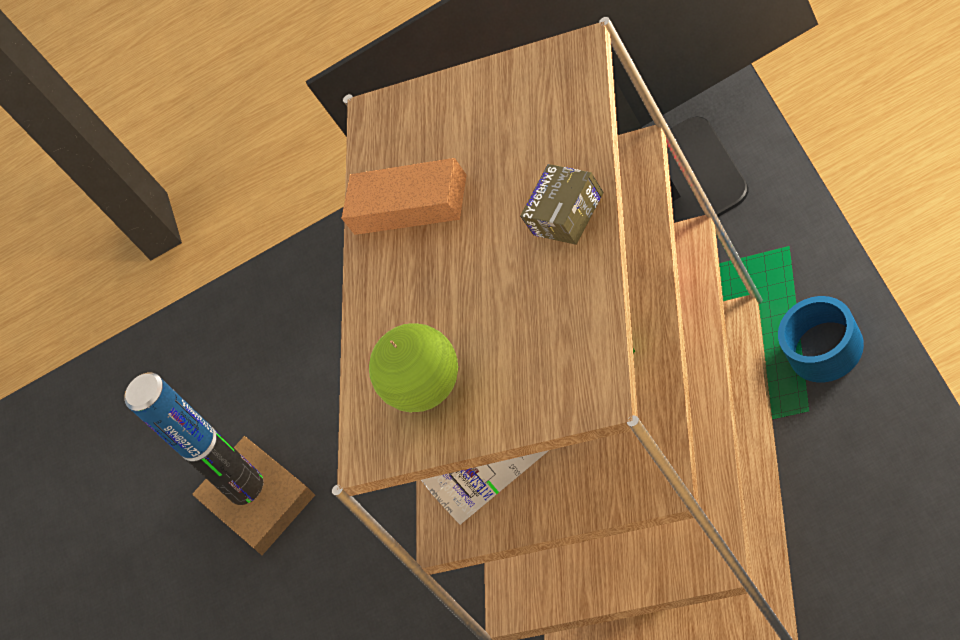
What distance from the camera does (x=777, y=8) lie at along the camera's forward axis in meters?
2.460

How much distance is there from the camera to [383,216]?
201.1 cm

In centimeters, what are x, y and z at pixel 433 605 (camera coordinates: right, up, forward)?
(-5.7, -35.1, 244.4)

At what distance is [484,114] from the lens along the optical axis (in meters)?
2.064

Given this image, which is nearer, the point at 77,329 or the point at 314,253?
the point at 314,253

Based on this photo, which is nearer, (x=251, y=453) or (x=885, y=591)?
(x=885, y=591)

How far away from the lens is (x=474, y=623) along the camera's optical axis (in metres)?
2.121

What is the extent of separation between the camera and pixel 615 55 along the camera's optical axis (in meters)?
2.427

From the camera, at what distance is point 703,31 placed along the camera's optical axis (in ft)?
8.027

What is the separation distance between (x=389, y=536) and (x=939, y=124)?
1.670 m

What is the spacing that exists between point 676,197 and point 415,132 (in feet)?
2.013

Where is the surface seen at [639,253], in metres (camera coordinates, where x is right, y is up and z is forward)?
(0.170, 0.071, 2.118)

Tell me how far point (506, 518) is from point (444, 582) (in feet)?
1.538

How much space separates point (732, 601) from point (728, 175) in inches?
24.01

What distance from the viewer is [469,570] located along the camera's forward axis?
2.449 metres

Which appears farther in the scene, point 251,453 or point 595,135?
point 251,453

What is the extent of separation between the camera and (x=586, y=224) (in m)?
1.929
